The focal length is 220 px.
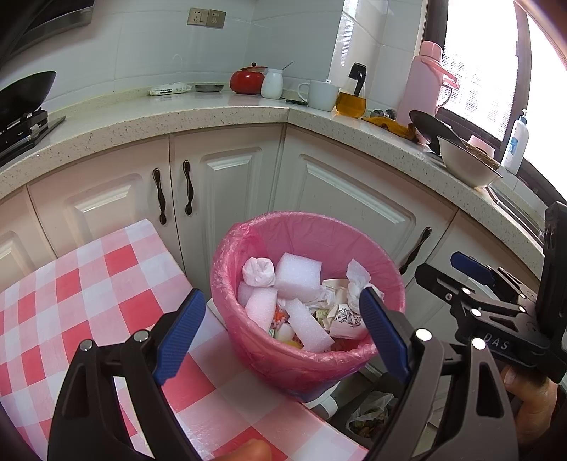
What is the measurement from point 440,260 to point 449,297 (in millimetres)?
308

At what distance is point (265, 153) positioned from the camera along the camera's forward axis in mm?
531

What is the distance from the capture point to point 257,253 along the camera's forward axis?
0.337 meters

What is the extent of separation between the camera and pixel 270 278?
30.7 cm

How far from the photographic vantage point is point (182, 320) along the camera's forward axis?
0.080m

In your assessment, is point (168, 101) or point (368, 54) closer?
point (168, 101)

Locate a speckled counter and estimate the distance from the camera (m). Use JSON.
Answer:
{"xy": [177, 113], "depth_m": 0.291}

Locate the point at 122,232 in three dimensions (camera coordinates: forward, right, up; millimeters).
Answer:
(329, -299, 1)

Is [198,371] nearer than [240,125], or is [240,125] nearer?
[198,371]

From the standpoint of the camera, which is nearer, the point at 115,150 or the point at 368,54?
the point at 115,150

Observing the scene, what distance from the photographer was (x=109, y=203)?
0.308 metres

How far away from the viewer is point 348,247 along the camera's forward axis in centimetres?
35.0

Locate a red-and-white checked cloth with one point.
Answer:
[88, 283]

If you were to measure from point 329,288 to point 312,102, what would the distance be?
0.519m

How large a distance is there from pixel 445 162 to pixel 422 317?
34.9 centimetres

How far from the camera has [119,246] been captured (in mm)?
303

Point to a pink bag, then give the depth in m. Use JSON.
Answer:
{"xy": [247, 244], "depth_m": 0.297}

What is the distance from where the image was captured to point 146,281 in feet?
0.885

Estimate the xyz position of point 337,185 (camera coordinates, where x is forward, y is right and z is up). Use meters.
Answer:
(0.484, 0.125, 0.111)

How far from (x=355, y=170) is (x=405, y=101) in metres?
0.436
